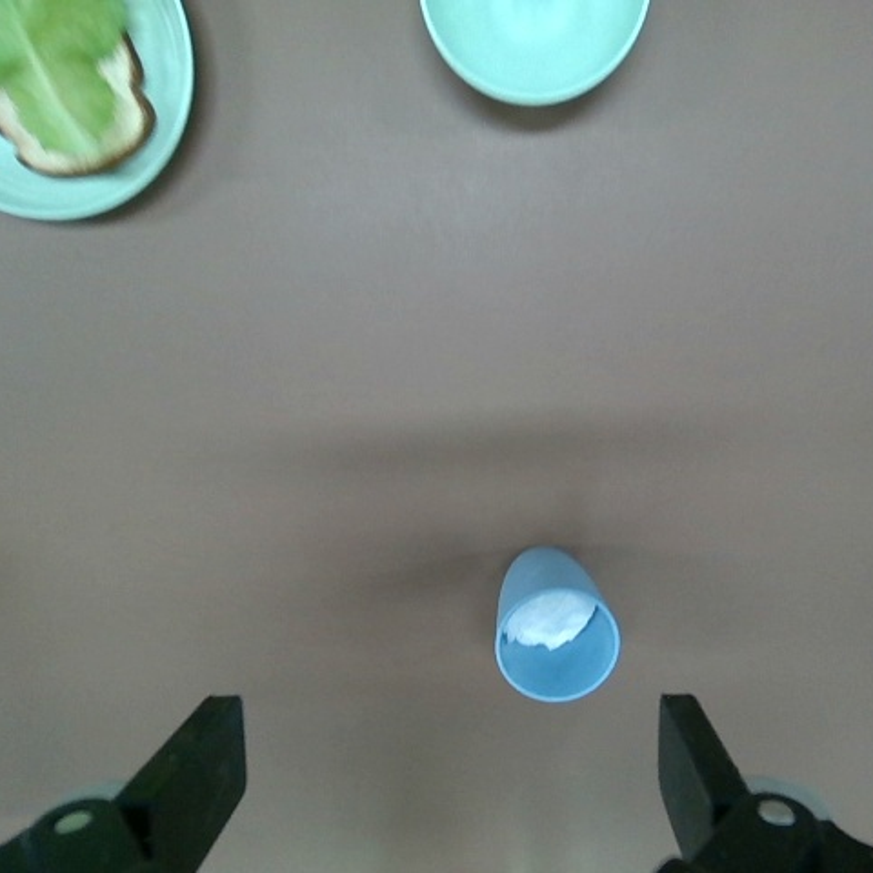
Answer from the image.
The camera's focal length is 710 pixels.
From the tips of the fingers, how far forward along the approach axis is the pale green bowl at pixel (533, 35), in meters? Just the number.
0.318

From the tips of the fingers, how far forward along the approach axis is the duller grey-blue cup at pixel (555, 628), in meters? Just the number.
0.338

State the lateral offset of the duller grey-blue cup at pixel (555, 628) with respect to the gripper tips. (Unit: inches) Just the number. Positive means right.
+2.0

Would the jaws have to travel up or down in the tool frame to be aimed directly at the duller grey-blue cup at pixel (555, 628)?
down

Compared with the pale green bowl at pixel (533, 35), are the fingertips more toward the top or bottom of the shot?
bottom

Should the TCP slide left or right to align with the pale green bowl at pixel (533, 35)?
right

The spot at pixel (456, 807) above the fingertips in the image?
no

